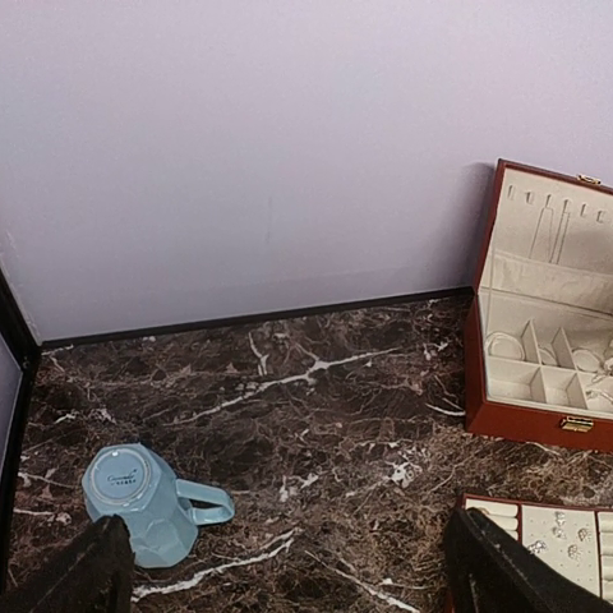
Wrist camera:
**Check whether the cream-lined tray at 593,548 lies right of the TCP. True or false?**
true

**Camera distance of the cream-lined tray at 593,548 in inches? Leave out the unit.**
11.7

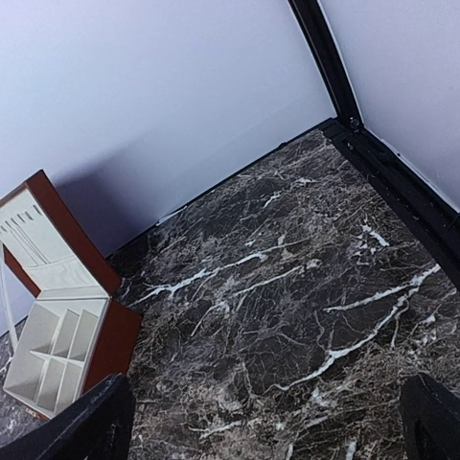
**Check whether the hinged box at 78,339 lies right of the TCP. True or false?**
false

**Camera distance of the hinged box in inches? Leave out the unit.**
15.4

